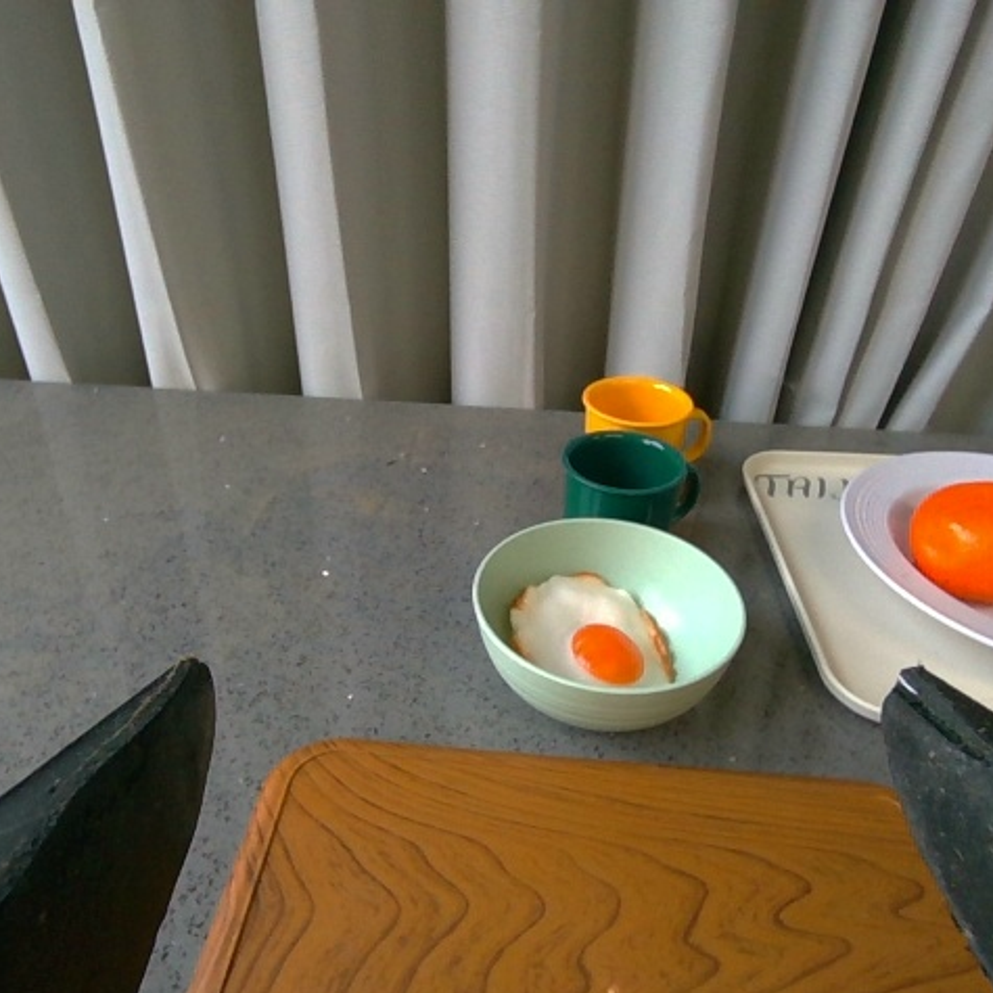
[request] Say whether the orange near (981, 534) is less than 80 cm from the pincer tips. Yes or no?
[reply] yes
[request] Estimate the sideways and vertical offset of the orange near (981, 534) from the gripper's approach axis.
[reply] 27.4 cm to the right and 16.7 cm down
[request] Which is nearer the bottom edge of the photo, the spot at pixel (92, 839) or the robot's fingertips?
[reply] the spot at pixel (92, 839)
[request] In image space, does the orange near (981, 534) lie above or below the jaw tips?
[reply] above
